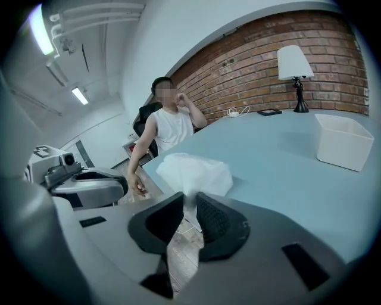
Along the viewing direction, how far away is the spot at pixel column 195, row 139?
46.9 centimetres
Along the viewing direction, how far away is the spot at pixel column 127, row 118?
343.6 centimetres
Along the viewing direction, how far away is the spot at pixel column 225, row 150?
27.0 centimetres
Along the viewing direction, how far away is the spot at pixel column 136, row 155?
55.6 centimetres
Along the viewing direction, how far away is the spot at pixel column 237, row 130?
37.7 centimetres
Along the viewing direction, how far away is the spot at pixel column 230, row 135?
36.1 centimetres
Tell me how far it is between the spot at pixel column 237, row 130 and the spot at pixel column 164, row 140.
52.3 centimetres
